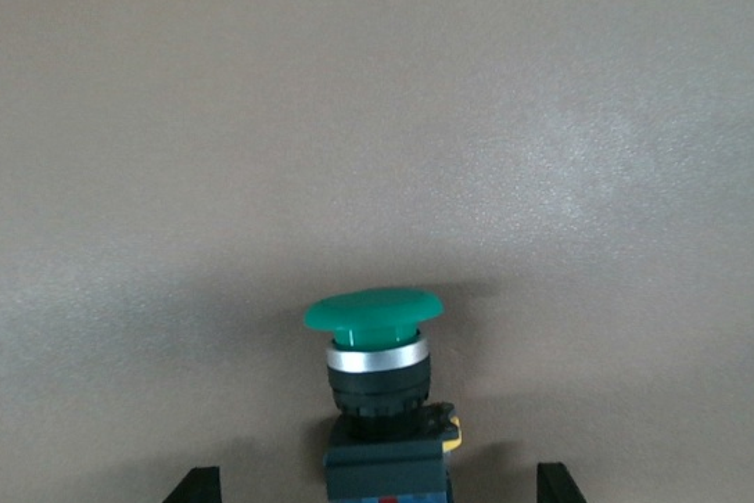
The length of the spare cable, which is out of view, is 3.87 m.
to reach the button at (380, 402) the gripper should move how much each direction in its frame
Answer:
Right by 0.1 cm, up by 2.6 cm, back by 1.0 cm
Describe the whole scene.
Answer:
A push button with a wide green cap, a silver ring and a black body lies on a plain greyish-beige surface near the bottom of the view. A small yellow part sticks out from the right side of its body, and two black gripper tips show at the bottom edge. Soft shadows and patches of glare fall across the otherwise empty surface.
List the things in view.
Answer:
Green push button, two black gripper tips, greyish-beige surface
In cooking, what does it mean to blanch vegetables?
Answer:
It means boiling them briefly and then cooling them quickly in ice water.
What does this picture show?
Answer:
A green mushroom-head push button with a silver collar and a black base lies on a plain greyish-beige surface, between two dark gripper tips.
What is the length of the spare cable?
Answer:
The spare cable is 3.87 m long.
